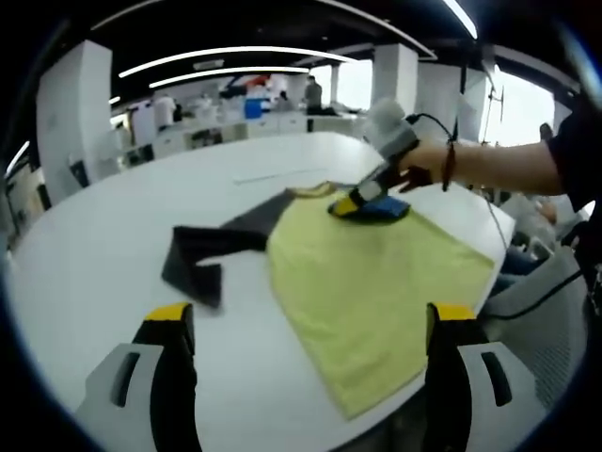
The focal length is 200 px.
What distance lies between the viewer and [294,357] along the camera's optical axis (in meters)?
0.17

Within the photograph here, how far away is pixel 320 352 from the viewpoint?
179mm

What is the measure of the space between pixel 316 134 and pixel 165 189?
3.100ft

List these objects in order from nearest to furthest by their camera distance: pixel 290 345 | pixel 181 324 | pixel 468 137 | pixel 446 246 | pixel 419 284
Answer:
pixel 181 324 < pixel 290 345 < pixel 419 284 < pixel 446 246 < pixel 468 137

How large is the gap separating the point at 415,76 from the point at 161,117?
570.3 centimetres

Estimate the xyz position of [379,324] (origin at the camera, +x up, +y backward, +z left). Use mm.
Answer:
(-122, -205, -85)

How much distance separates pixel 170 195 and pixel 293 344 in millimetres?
516

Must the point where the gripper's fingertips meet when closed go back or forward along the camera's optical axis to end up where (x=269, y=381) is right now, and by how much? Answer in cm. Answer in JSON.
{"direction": "forward", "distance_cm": 2.4}

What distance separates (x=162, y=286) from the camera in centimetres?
22.9

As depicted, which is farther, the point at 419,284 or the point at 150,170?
the point at 150,170

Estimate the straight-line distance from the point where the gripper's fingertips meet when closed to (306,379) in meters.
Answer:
0.11

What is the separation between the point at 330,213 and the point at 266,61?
6.99 meters

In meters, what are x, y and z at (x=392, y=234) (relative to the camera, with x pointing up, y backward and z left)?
(-0.025, -0.349, -0.157)

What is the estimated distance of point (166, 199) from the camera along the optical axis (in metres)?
0.45

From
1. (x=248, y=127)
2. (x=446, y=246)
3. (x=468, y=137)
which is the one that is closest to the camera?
(x=446, y=246)

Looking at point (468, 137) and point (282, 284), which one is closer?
point (282, 284)

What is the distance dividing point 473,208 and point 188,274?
724 mm

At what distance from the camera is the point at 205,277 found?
0.25 metres

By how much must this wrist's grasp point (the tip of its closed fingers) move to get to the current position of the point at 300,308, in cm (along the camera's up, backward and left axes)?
(-5.4, -10.2, 0.7)

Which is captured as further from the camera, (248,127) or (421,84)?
(421,84)

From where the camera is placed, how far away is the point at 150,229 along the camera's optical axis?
34.0 centimetres

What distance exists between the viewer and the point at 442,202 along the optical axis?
0.47 meters

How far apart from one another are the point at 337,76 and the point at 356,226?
6.42 m

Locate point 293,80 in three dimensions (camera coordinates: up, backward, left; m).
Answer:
(4.580, -5.332, 0.497)

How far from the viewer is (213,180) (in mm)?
549

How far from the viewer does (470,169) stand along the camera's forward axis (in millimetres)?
193

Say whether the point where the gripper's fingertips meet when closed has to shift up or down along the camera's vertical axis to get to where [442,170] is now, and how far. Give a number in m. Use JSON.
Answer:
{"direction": "up", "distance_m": 0.118}
